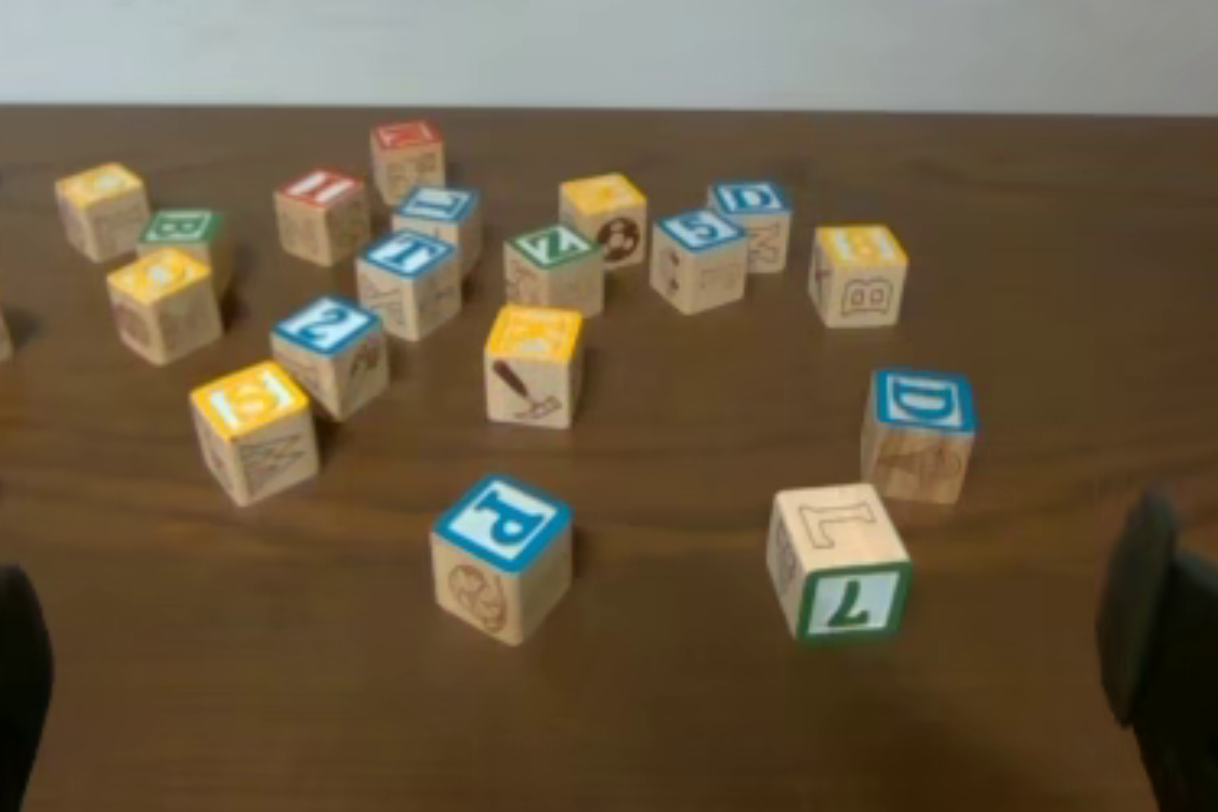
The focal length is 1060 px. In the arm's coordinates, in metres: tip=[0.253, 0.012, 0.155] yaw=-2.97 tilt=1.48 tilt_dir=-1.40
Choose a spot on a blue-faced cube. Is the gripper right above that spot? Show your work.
Blue-faced cube: pixel (498, 537)
Going straight down, the gripper lands: below the image
Error right in the image ≈ -0.022 m
Error up in the image ≈ 0.150 m
Image right, in the arm's axes = (cos(yaw), sin(yaw)) = (cos(-2.97), sin(-2.97)) = (-0.985, -0.171)
Image up, in the arm's axes = (-sin(yaw), cos(yaw)) = (0.171, -0.985)
Move = error right × image right + error up × image up = -0.022 × (-0.985, -0.171) + 0.150 × (0.171, -0.985) = (0.047, -0.144) m
New position = tip + move = (0.253, 0.012) + (0.047, -0.144) = (0.300, -0.132) m
Length of the move = √(0.047² + (-0.144)²) = 0.151 m
Lined up (within 0.02 m)? 0.151 ≥ 0.02, so no
